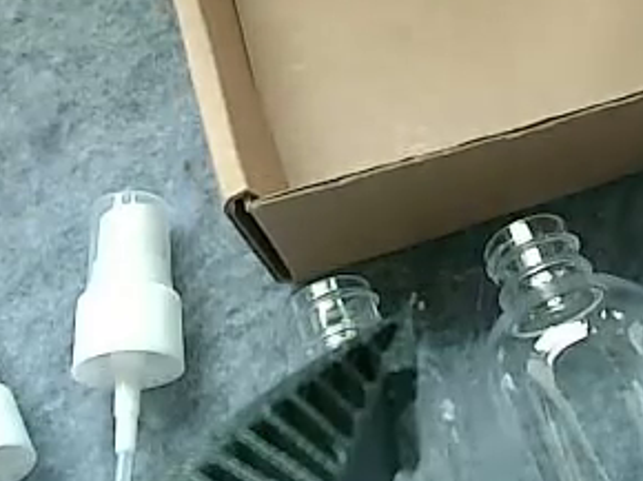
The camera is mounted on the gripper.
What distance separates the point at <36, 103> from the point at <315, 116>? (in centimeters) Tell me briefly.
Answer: ~7.6 cm
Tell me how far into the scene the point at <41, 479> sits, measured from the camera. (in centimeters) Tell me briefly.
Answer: 22.7 cm, roughly.
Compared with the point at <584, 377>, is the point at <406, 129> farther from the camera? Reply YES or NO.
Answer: YES
